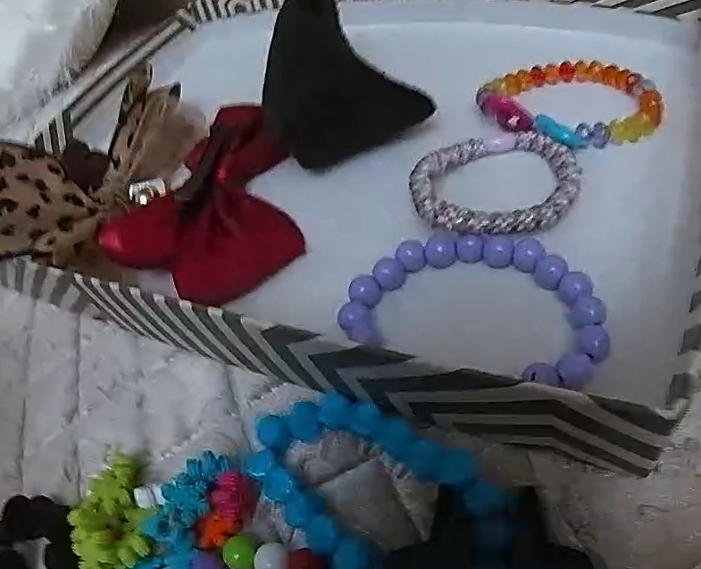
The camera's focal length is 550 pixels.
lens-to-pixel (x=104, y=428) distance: 171 millimetres.
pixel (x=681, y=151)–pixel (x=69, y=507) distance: 241 millimetres.
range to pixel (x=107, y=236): 202 millimetres.
